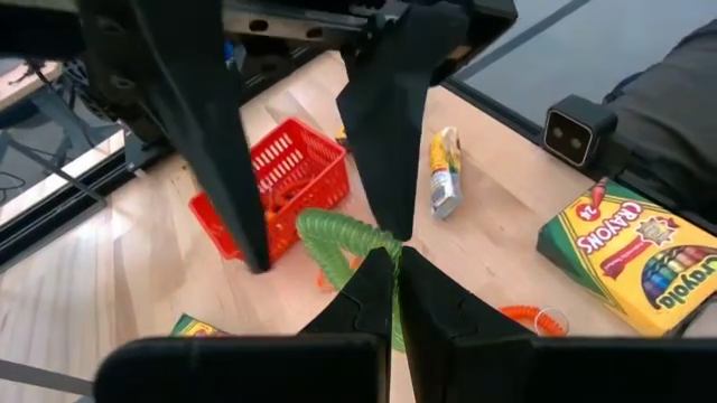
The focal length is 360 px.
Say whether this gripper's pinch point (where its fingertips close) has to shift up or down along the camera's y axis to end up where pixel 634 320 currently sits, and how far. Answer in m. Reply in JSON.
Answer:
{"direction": "down", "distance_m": 0.056}

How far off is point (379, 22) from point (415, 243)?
0.766 feet

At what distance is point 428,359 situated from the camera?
0.072 meters

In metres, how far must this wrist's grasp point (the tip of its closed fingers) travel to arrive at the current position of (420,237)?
0.232

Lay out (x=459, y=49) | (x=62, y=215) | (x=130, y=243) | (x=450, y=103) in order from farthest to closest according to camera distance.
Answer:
(x=62, y=215) > (x=130, y=243) > (x=450, y=103) > (x=459, y=49)

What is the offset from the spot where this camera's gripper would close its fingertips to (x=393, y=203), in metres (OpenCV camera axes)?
(0.001, -0.020, 0.010)

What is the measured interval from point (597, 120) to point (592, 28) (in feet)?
5.811

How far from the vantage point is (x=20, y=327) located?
1.503ft

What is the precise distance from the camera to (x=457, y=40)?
12.8cm

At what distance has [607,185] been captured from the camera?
276mm

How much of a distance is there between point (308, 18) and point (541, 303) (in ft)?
0.827

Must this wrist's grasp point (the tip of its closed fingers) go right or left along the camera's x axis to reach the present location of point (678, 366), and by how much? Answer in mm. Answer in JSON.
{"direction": "right", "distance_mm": 21}

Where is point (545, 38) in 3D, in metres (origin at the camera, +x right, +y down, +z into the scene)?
(0.868, -0.787, 1.701)

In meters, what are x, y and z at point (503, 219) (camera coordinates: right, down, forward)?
(0.125, 0.013, 0.319)

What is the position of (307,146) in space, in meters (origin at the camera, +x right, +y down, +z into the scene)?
(-0.064, -0.070, 0.429)

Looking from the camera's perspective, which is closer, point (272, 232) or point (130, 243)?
point (272, 232)

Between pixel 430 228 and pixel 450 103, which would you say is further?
pixel 450 103

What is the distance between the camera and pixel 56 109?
178.2cm

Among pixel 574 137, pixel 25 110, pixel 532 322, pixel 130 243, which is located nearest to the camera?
pixel 532 322

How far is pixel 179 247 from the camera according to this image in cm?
44.2

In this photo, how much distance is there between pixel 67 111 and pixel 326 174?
212.0 cm

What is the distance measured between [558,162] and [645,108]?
1.026 feet

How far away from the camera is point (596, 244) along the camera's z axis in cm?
25.4

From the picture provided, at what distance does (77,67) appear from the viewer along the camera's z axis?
0.447 meters

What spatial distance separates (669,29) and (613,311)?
1.826 metres

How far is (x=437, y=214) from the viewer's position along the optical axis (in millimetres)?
333

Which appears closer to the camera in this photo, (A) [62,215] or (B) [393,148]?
(B) [393,148]
